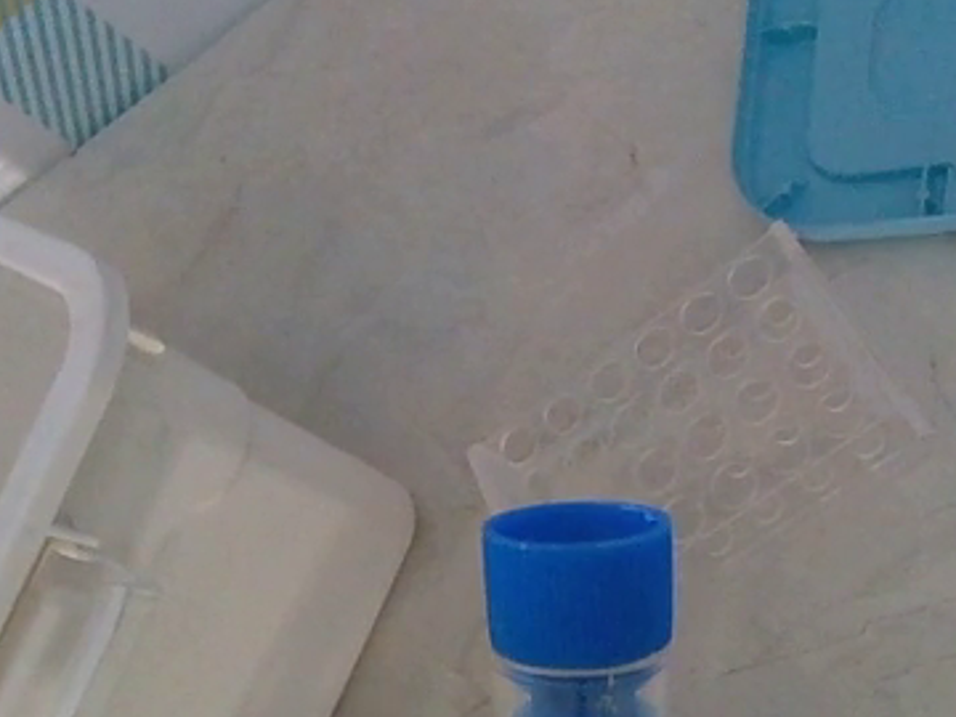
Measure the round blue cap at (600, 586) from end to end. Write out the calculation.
Real span ≈ 1.5 cm
Endpoints: (484, 586), (673, 586)
Apparent span = 673 - 484 = 189 px
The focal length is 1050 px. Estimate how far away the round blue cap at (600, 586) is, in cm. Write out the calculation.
Distance from the camera = focal length · real span / apparent span = 1050 · 1.5 / 189 = 8.3 cm
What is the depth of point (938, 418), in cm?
32.0
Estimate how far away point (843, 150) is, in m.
0.36
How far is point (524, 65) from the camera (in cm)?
46.2
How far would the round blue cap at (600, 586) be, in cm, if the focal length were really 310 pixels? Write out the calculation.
Distance from the camera = focal length · real span / apparent span = 310 · 1.5 / 189 = 2.5 cm
